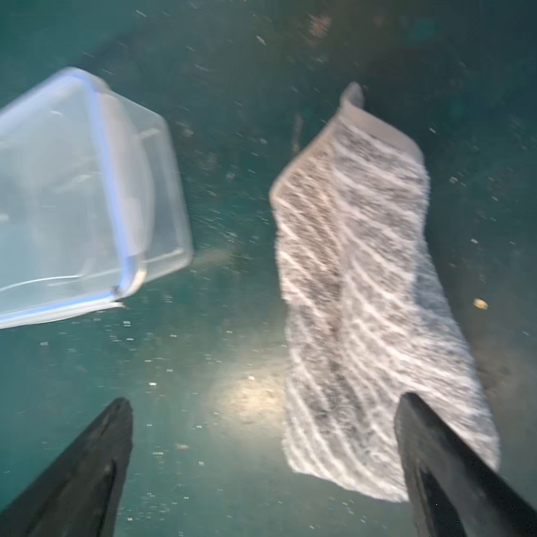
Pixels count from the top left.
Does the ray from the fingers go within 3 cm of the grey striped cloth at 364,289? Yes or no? No.
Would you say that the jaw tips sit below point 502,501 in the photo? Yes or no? No.
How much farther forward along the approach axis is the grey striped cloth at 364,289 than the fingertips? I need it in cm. About 7.7 cm.
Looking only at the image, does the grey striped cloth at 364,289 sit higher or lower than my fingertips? Higher.
